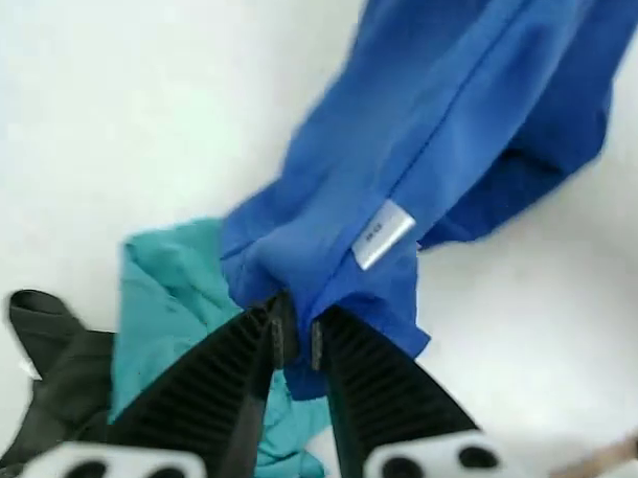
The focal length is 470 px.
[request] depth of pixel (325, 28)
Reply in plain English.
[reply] The camera sees pixel (325, 28) at a depth of 26.5 cm.
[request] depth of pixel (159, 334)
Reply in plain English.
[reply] The camera sees pixel (159, 334) at a depth of 30.8 cm.
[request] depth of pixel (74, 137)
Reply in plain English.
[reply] The camera sees pixel (74, 137) at a depth of 32.5 cm.
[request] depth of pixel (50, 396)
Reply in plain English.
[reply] The camera sees pixel (50, 396) at a depth of 32.1 cm.
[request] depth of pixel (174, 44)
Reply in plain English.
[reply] The camera sees pixel (174, 44) at a depth of 29.3 cm.
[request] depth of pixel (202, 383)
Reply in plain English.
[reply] The camera sees pixel (202, 383) at a depth of 9.6 cm.
